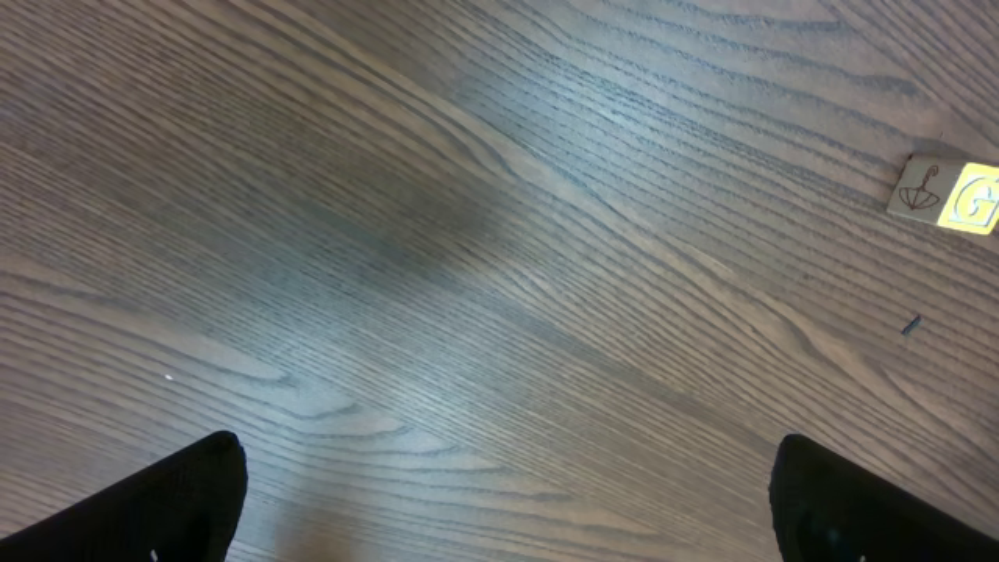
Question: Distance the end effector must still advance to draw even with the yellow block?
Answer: Looking down the gripper's axis, the fingertips are behind the yellow block by 15.4 cm.

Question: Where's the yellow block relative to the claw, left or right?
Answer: With respect to the fingers, the yellow block is located on the right.

